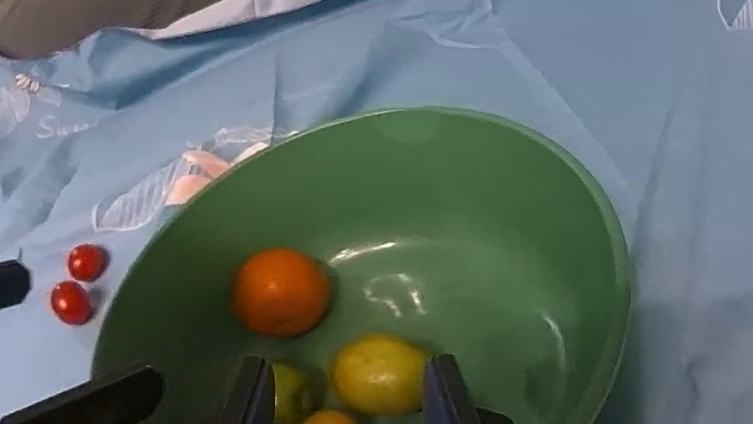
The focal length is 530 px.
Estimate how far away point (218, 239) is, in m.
0.258
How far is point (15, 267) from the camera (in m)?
0.183
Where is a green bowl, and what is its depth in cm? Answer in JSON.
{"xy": [458, 235], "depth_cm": 25.6}
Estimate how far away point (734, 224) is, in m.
0.228
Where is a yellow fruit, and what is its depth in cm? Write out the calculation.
Position in the image: (377, 371)
Opposite edges: (372, 413), (385, 334)
Span in the image = √((385 − 372)² + (413 − 334)²) = 80 px
Real span ≈ 3.2 cm
Distance from the camera = focal length × real span / span in the image = 530 × 3.2 / 80 = 21.2 cm
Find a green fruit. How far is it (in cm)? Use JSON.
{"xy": [296, 397], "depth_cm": 21.2}
